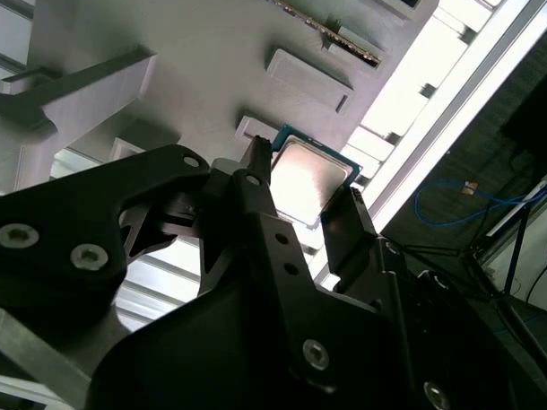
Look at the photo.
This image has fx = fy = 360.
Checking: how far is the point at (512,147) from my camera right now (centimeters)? Roughly 113.4 cm.
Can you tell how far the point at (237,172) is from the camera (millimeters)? Roughly 115 mm.
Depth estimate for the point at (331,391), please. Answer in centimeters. Roughly 6.1 cm.
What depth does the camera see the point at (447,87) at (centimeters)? Roughly 24.2 cm.
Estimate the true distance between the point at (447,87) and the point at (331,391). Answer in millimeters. Roughly 241 mm.
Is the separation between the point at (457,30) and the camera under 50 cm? Yep.
